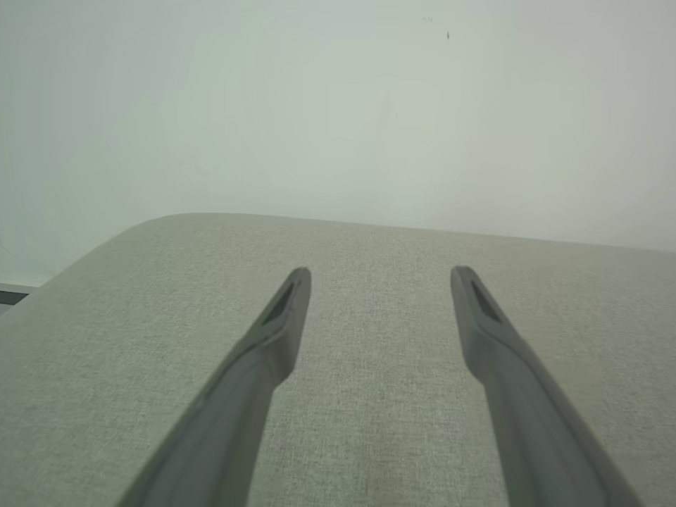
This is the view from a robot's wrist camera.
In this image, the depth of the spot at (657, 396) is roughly 0.204 m.
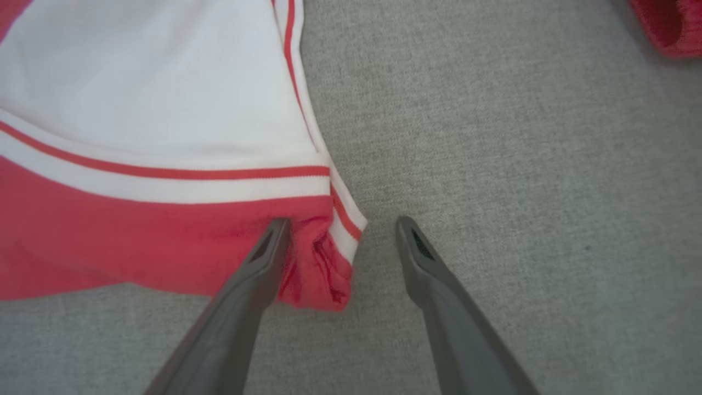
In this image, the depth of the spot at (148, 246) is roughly 0.105 m.
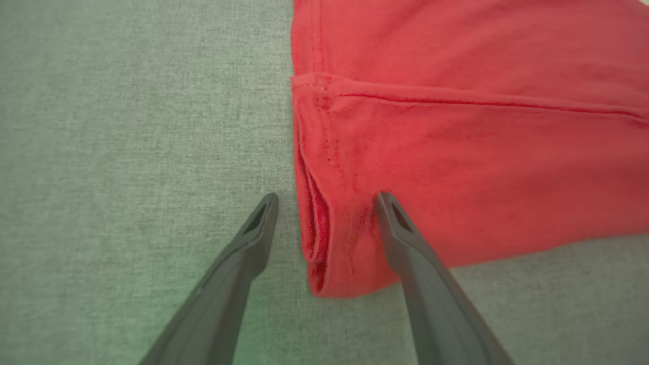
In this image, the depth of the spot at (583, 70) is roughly 0.148 m.
